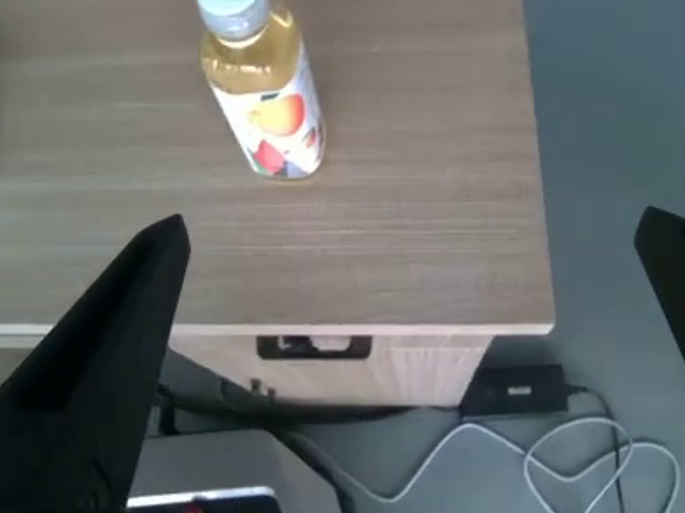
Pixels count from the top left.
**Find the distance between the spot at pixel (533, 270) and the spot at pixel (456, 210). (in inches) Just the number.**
3.1

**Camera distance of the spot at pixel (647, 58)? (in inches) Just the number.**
51.0

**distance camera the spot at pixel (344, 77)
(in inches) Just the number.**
20.6

